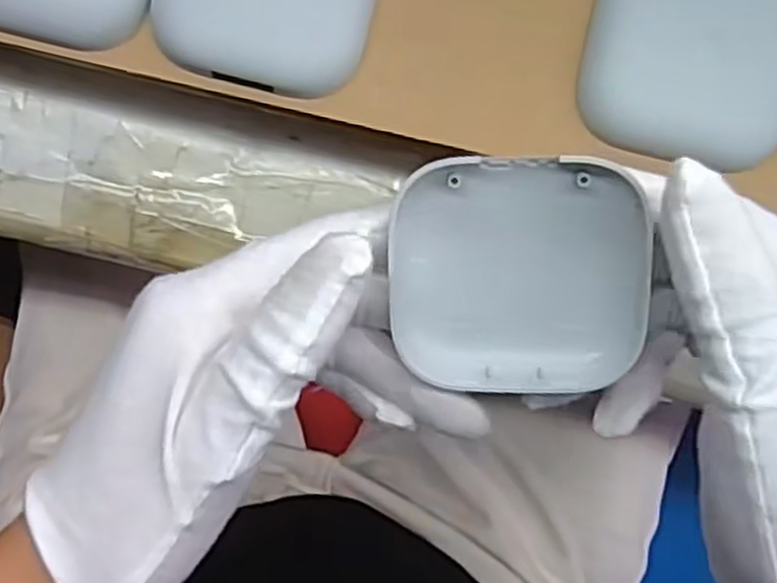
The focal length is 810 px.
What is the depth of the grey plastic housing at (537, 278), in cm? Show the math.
Edges: (387, 273), (654, 273)
Physical span ≈ 7.3 cm
Span in pixels = 654 - 387 = 267 px
Distance from the camera = focal length × physical span / span in pixels = 810 × 7.3 / 267 = 22.1 cm
